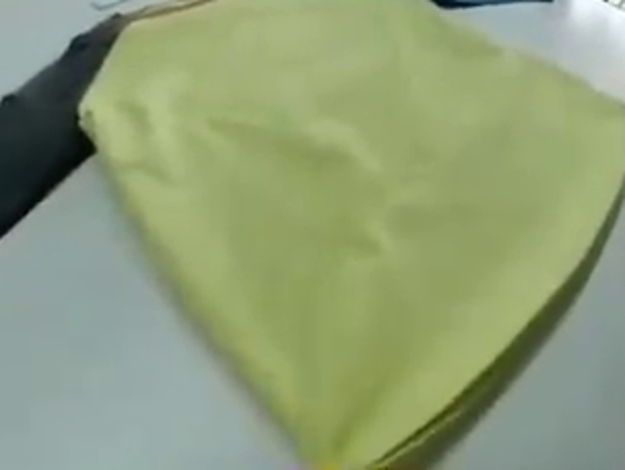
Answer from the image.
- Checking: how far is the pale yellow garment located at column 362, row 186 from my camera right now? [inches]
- 8.1 inches
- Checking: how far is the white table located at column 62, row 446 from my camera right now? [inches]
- 5.0 inches
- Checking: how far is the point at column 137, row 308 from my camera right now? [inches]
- 6.5 inches
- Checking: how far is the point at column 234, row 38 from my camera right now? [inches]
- 12.3 inches
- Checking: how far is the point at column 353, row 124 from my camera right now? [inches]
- 9.4 inches
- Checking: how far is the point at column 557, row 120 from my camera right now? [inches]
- 10.5 inches
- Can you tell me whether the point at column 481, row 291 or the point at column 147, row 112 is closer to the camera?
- The point at column 481, row 291
